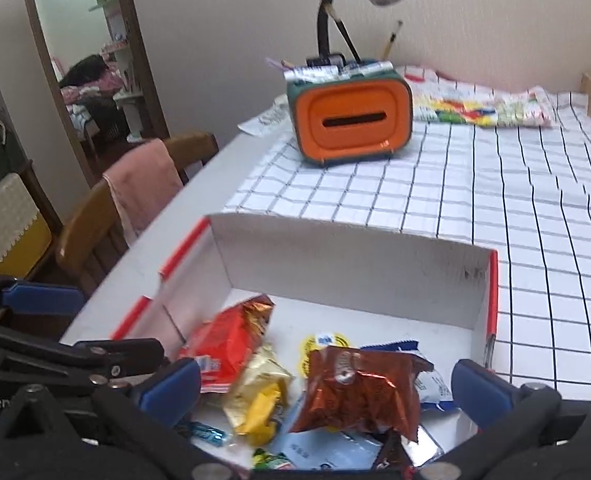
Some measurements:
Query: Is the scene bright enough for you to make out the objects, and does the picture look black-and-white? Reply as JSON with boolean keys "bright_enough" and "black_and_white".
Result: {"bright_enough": true, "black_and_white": false}
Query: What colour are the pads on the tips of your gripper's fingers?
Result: Dark blue
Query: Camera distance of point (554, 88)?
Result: About 76.4 cm.
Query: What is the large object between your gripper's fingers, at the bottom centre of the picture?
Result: An open box holding packets
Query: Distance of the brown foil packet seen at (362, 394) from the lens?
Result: About 23.8 cm.
